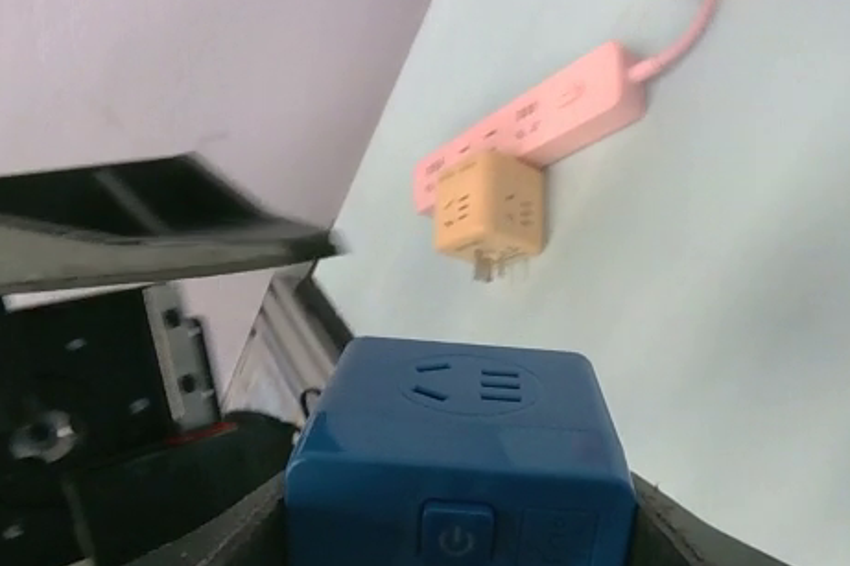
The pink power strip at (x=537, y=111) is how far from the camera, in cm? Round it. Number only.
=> 46
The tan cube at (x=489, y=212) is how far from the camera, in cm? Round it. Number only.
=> 45
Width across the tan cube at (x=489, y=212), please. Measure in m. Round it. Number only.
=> 0.08
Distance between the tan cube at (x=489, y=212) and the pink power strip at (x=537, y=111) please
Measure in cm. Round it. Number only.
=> 7
